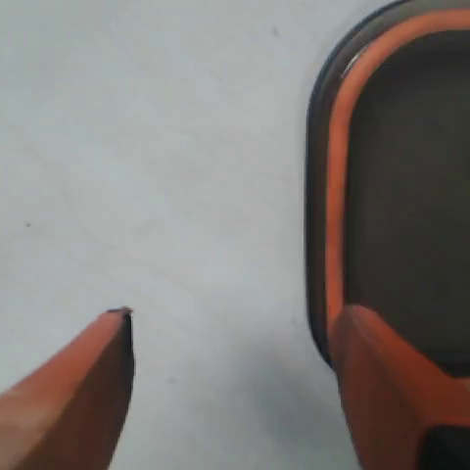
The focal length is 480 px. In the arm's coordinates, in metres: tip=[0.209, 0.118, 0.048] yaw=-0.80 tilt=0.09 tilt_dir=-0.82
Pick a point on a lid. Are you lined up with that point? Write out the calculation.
Lid: pixel (448, 196)
Going straight down, the gripper lands at: (222, 244)
Gap right in the picture ≈ 0.082 m
Gap up in the picture ≈ 0.019 m
Picture right, in the arm's axes = (cos(yaw), sin(yaw)) = (cos(-0.80), sin(-0.80)) = (0.697, -0.717)
Picture up, in the arm's axes = (-sin(yaw), cos(yaw)) = (0.717, 0.697)
Move = gap right × picture right + gap up × picture up = 0.082 × (0.697, -0.717) + 0.019 × (0.717, 0.697) = (0.071, -0.046) m
Target = tip + move = (0.209, 0.118) + (0.071, -0.046) = (0.280, 0.072) m
Length of the move = √(0.071² + (-0.046)²) = 0.085 m
Lined up (within 0.02 m)? 0.085 ≥ 0.02, so no
